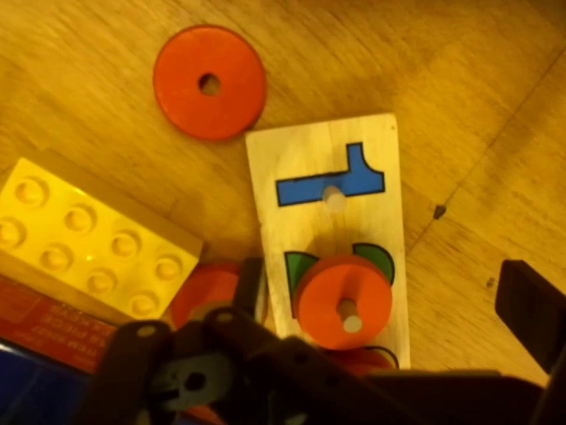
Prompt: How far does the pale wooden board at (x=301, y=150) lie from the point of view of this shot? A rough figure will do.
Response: Approximately 15 cm

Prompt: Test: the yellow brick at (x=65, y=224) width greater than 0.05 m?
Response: No

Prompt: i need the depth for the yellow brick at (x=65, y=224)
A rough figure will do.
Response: Approximately 14 cm

